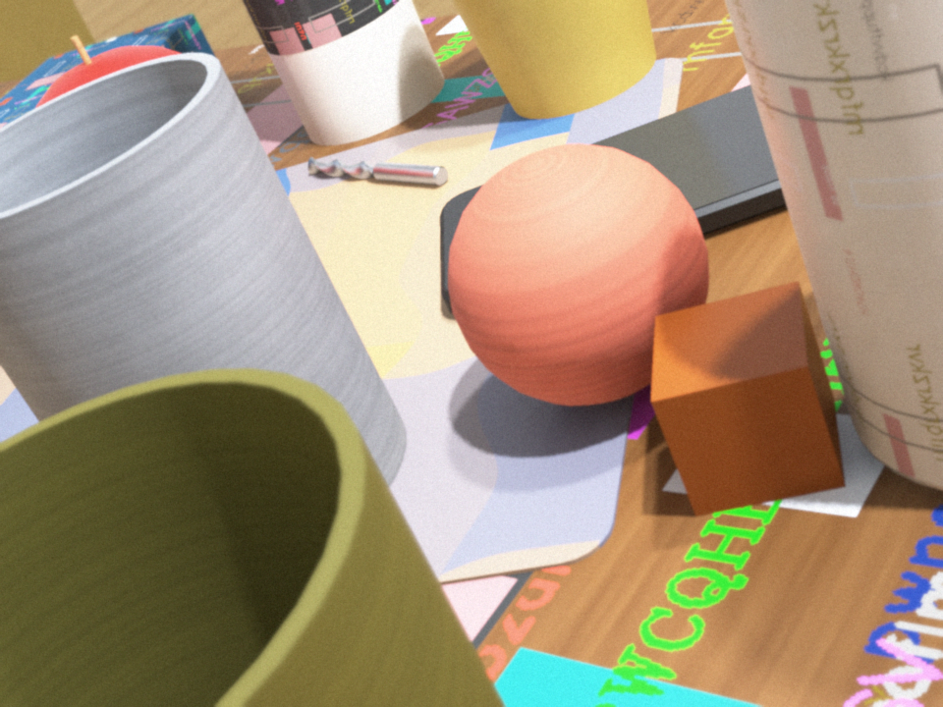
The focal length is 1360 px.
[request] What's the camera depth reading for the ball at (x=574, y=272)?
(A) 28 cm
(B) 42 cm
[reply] (A) 28 cm
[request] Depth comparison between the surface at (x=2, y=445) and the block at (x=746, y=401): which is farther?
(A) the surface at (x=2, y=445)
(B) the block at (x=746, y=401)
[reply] (B) the block at (x=746, y=401)
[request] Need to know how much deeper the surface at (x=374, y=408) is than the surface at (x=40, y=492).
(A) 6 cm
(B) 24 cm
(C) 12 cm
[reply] (C) 12 cm
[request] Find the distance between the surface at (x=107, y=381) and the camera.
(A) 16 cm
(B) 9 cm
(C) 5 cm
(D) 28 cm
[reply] (D) 28 cm
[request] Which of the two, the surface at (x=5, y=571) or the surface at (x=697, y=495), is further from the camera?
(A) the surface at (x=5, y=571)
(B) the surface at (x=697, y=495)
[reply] (B) the surface at (x=697, y=495)
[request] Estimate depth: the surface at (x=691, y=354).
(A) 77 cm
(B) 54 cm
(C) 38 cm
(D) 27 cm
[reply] (D) 27 cm
